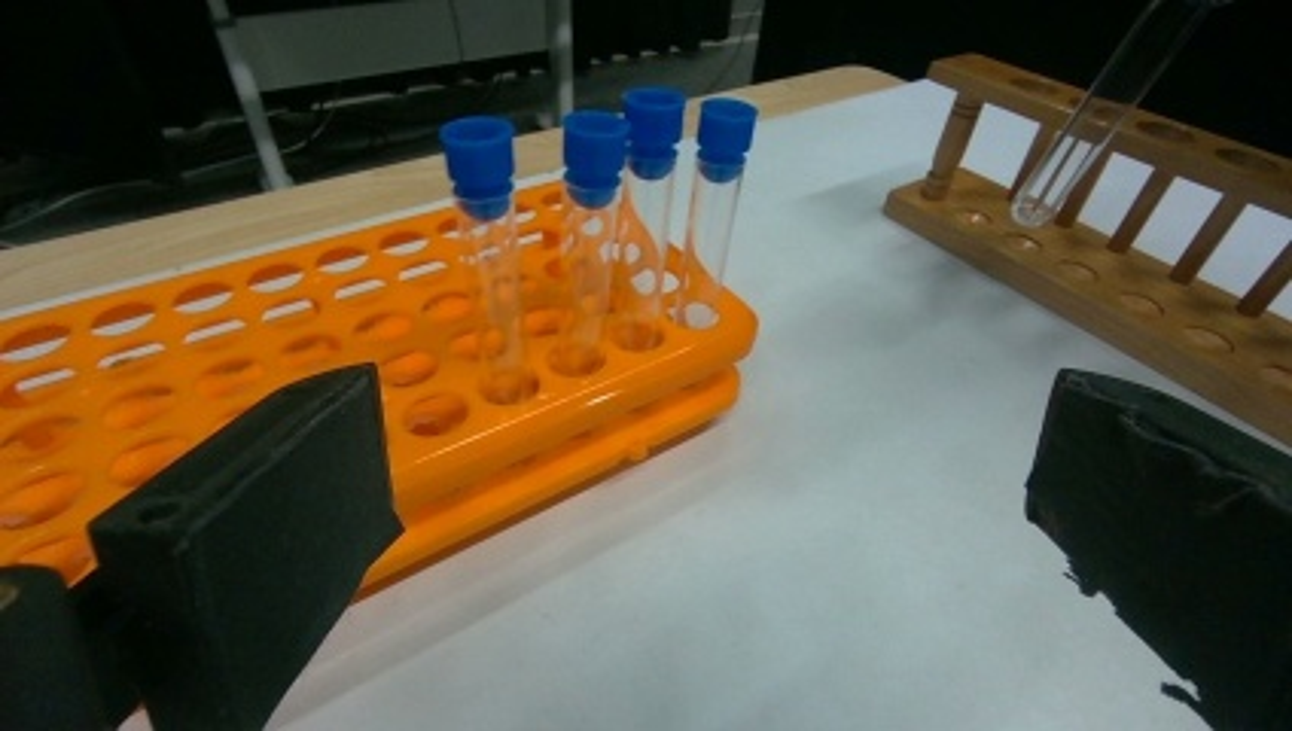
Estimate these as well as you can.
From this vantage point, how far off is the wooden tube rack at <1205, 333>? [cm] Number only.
28.9
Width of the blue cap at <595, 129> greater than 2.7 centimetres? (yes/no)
No
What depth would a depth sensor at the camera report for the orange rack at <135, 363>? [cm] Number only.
19.4
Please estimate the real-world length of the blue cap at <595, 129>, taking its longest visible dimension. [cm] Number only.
2.3
